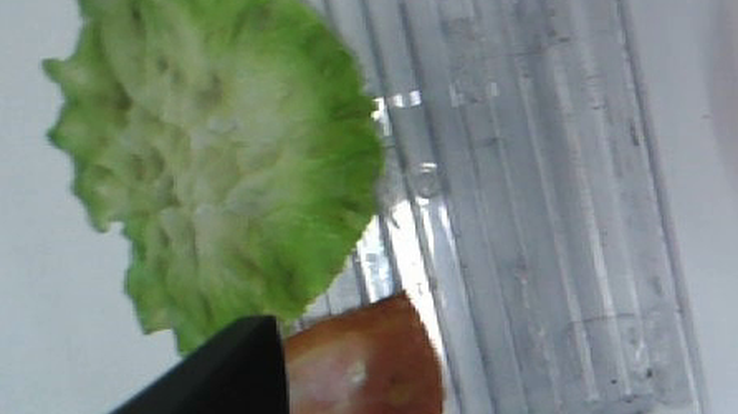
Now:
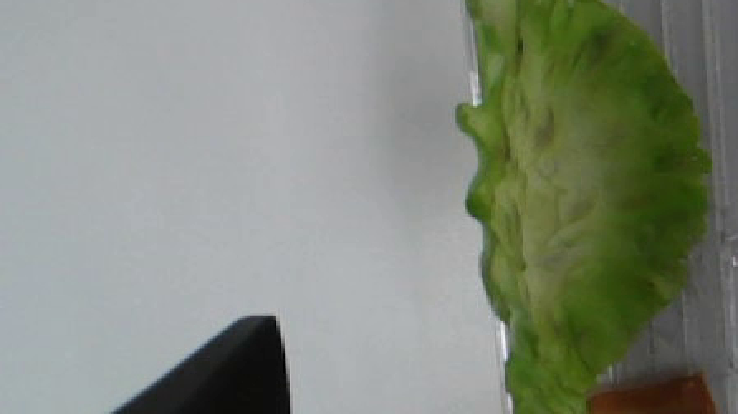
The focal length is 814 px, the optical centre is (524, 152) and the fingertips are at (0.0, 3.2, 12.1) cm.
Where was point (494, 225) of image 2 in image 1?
[102, 160]
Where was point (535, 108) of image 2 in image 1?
[193, 73]
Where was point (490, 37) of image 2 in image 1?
[89, 5]
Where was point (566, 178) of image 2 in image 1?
[246, 133]
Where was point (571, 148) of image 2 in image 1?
[247, 107]
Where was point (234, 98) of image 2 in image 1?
out of view
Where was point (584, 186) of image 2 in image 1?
[267, 139]
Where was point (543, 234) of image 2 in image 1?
[221, 182]
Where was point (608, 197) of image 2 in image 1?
[292, 147]
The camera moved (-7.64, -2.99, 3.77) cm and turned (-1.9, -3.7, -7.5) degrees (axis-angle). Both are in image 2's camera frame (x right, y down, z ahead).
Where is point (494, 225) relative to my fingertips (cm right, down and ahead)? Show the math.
Same point in image 1: (102, 160)
Lens distortion: small
Corrected for the turn = (102, 160) rotated by (1.9, 3.7, 7.5) degrees = (170, 83)
Shift in x = 170 - 494 = -324 px
Pixels from centre = 170 - 524 = -354 px
Depth = (focal length · move right - pixels from centre · move ahead) / shift = (814 · (-7.64) - (-354) · 3.77) / (-324) = (-6218.96 - (-1334.58)) / (-324) = -4884.38 / (-324) = 15.1 cm
Right of the camera = (x - centre x) · depth / focal length = (494 - 524) · 15.1 / 814 = -0.6 cm
Down from the camera = (y - centre y) · depth / focal length = (225 - 152) · 15.1 / 814 = 1.4 cm
Offset = (right, down, depth) - fingertips = (-0.6, 1.4, 15.1) - (0.0, 3.2, 12.1) = (-0.6, -1.8, 3.0) cm
Between the fingers? no
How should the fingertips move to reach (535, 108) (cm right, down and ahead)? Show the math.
Same point in image 1: (193, 73)
Lens distortion: small
Corrected for the turn = (193, 73) rotated by (1.9, 3.7, 7.5) degrees = (266, 9)
Shift in x = 266 - 535 = -269 px
Pixels from centre = 266 - 524 = -258 px
Depth = (focal length · move right - pixels from centre · move ahead) / shift = (814 · (-7.64) - (-258) · 3.77) / (-269) = (-6218.96 - (-972.66)) / (-269) = -5246.3 / (-269) = 19.5 cm
Right of the camera = (x - centre x) · depth / focal length = (535 - 524) · 19.5 / 814 = 0.3 cm
Down from the camera = (y - centre y) · depth / focal length = (108 - 152) · 19.5 / 814 = -1.1 cm
Offset = (right, down, depth) - fingertips = (0.3, -1.1, 19.5) - (0.0, 3.2, 12.1) = (0.3, -4.3, 7.4) cm
Between the fingers? no
